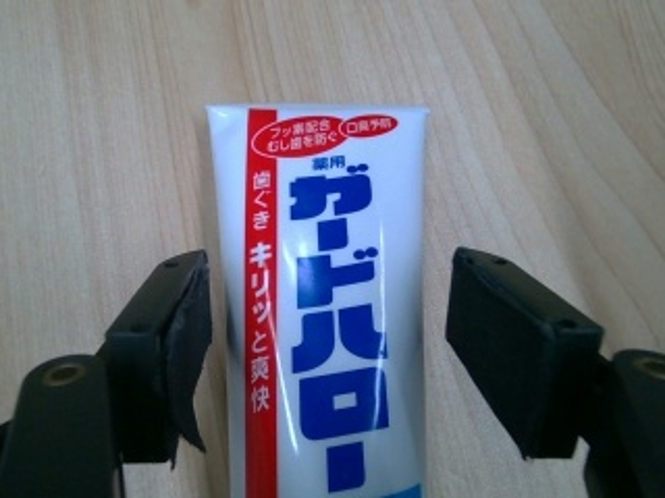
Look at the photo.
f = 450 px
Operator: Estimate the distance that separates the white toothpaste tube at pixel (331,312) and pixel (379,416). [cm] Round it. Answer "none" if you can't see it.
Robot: About 2 centimeters.
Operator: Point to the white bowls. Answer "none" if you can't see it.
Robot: none
